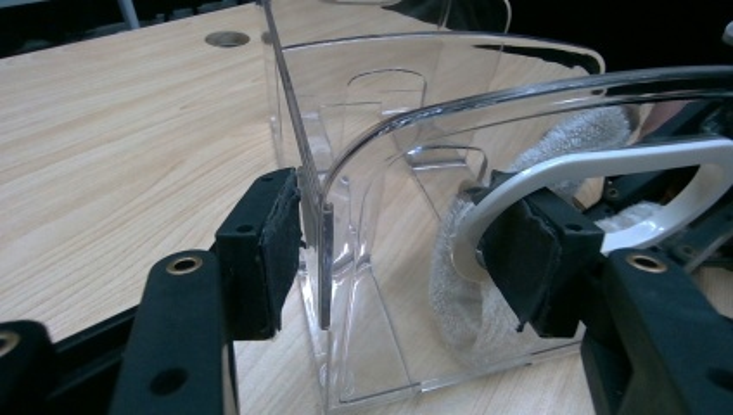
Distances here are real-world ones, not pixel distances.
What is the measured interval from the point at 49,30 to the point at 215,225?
2.14 m

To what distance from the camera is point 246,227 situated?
3.13 inches

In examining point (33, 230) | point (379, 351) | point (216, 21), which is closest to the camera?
point (379, 351)

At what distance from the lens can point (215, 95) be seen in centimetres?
33.5

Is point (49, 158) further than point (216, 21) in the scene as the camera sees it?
No

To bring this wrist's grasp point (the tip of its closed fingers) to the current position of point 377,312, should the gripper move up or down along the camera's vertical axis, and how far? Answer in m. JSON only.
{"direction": "down", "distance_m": 0.052}

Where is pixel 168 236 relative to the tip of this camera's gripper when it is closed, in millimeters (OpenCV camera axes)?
(-126, 14, 107)

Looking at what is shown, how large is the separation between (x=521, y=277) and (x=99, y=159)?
0.937ft

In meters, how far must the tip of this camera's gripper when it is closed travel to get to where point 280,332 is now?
0.11

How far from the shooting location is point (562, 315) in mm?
82

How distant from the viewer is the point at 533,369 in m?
0.18

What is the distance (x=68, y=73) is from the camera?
34.0 centimetres

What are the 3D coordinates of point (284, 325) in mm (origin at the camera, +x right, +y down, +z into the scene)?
(-41, 59, 186)

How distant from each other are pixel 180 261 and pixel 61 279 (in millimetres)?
171

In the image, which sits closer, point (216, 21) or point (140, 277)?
point (140, 277)

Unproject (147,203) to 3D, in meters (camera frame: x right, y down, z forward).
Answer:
(-0.138, -0.003, 0.235)

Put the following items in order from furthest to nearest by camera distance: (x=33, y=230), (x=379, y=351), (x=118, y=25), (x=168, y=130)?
1. (x=118, y=25)
2. (x=168, y=130)
3. (x=33, y=230)
4. (x=379, y=351)

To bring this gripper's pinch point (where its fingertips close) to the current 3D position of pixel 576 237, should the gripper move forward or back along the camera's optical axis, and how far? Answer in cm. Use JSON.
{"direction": "back", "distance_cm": 3.5}

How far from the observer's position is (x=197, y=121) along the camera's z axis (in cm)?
30.3

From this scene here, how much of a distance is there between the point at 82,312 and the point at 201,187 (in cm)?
9.8

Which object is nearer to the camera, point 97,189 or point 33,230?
point 33,230

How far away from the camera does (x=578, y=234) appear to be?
0.250 ft

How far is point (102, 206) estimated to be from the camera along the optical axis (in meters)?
0.23

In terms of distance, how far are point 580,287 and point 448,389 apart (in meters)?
0.11

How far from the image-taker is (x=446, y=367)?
0.576 ft

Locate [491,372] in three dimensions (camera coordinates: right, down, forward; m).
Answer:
(0.060, 0.078, 0.178)

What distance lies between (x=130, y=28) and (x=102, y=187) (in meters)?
1.97
